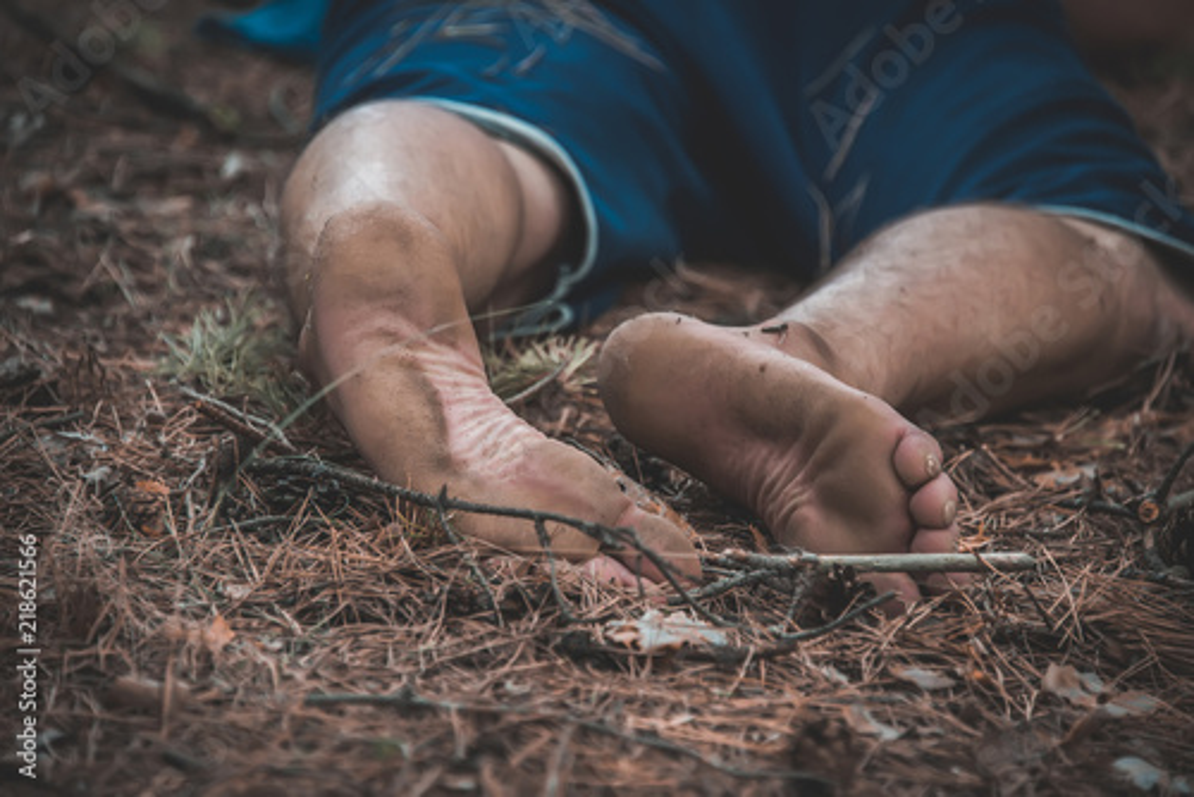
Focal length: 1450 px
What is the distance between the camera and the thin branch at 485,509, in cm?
74.1 cm

